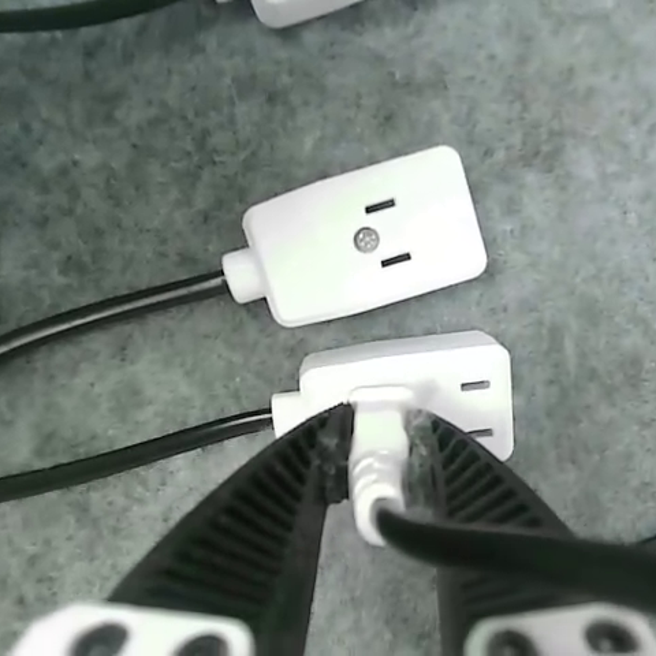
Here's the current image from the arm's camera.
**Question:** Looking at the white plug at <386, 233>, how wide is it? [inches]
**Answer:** Looks like 1 inch.

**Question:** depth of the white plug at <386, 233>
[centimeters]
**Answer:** Approximately 13 centimeters.

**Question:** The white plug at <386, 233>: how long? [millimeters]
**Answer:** Around 55 millimeters, longest side.

